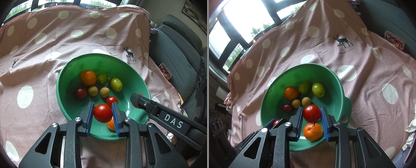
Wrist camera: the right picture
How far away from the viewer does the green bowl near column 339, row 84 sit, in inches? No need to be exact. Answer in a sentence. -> The green bowl near column 339, row 84 sits 5 in from the camera.
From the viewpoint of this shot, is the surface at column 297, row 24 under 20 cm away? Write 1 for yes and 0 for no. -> 0
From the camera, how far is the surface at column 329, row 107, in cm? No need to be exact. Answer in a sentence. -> In this image, the depth of the surface at column 329, row 107 is roughly 20 cm.
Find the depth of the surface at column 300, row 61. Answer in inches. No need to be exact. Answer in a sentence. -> The camera is separated from the surface at column 300, row 61 by 14 in.
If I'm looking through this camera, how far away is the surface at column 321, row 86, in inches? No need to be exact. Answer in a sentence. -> The surface at column 321, row 86 appears at a camera distance of 8 in.
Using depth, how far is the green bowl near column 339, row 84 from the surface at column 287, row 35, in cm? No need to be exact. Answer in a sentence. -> The direct distance between the green bowl near column 339, row 84 and the surface at column 287, row 35 works out to 47 cm.
